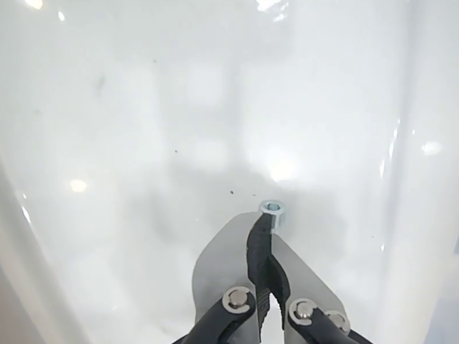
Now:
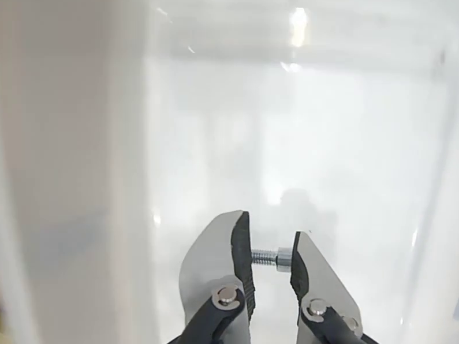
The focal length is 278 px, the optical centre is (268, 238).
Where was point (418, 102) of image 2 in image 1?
out of view
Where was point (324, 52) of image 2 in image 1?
out of view
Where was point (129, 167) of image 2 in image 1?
out of view
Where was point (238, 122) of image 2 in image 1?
[84, 46]
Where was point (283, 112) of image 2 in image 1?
[144, 16]
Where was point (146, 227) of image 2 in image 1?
[20, 221]
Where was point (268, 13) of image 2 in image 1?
out of view
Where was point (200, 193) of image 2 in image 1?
[68, 163]
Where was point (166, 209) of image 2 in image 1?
[34, 193]
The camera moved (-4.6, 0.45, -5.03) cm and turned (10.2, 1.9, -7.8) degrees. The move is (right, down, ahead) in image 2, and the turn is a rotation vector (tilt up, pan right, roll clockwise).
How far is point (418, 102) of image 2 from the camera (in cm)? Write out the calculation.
Same point in image 1: out of view, so can't triangulate
Estimated depth ≈ 15.3 cm
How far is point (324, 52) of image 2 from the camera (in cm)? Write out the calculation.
Same point in image 1: out of view, so can't triangulate
Estimated depth ≈ 14.6 cm
